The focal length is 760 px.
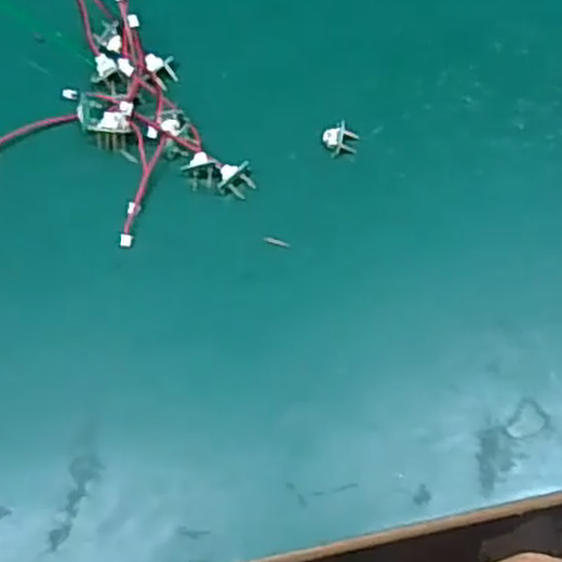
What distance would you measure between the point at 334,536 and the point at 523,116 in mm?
203

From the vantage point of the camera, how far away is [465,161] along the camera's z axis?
0.335m

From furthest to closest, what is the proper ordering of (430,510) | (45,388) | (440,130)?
(440,130) → (45,388) → (430,510)

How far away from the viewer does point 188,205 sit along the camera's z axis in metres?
0.333

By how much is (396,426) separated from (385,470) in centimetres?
1.8

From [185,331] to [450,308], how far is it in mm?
110

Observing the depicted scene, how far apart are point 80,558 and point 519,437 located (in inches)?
6.94

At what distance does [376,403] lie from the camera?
0.301 metres

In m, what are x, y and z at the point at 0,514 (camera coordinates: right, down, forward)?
(-0.107, 0.091, 0.292)

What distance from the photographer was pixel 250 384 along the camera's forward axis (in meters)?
0.307

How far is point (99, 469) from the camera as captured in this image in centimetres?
29.2

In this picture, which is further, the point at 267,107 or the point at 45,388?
the point at 267,107

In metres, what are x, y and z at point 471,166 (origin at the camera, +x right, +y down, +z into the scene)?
(0.084, -0.049, 0.334)

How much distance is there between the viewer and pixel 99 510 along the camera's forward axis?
28.9 cm

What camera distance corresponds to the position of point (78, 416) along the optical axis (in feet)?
0.990

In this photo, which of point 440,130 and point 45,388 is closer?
point 45,388

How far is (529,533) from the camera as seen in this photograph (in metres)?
0.645

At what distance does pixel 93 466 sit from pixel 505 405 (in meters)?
0.164

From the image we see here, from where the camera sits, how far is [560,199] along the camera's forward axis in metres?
0.325

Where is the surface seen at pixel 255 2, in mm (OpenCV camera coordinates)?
(-11, -128, 372)

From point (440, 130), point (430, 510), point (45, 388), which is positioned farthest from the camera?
point (440, 130)

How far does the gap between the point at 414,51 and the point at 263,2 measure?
74 millimetres
